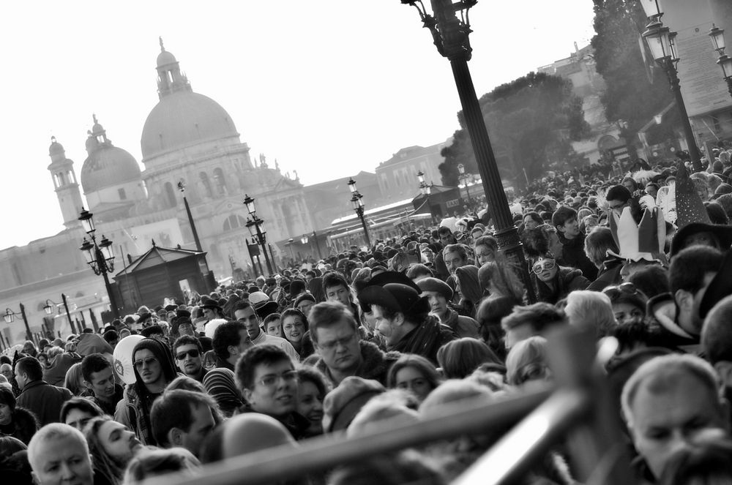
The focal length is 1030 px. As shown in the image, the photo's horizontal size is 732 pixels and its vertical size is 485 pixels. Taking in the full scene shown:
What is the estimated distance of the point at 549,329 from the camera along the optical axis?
4.17ft

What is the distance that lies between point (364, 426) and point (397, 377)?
1.79m

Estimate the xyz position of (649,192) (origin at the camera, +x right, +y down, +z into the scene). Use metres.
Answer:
(3.64, -0.65, 13.17)

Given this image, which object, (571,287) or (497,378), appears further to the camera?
(571,287)

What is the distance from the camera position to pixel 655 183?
45.5ft

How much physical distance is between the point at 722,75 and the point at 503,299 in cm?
2538

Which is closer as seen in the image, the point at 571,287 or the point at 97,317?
the point at 571,287

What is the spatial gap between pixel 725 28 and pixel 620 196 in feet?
78.5

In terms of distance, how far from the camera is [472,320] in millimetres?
7438

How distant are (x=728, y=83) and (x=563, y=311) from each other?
18633mm

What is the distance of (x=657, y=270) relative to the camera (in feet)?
19.2

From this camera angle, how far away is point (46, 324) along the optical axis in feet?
152

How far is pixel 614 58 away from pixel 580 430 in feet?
216

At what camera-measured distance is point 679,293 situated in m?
4.38

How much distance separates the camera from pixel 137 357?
7.08 meters

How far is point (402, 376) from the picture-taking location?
448 centimetres

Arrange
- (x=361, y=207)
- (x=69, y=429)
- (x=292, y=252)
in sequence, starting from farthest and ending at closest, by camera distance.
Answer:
(x=292, y=252)
(x=361, y=207)
(x=69, y=429)

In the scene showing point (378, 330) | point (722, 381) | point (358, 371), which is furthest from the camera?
point (378, 330)

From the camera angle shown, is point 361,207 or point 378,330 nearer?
point 378,330

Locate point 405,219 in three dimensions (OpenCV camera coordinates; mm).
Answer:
(2405, -1394, 63094)

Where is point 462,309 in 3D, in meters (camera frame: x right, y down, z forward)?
(0.83, 0.57, 8.83)

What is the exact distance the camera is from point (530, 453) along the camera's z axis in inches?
44.9

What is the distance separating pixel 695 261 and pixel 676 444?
2.32m
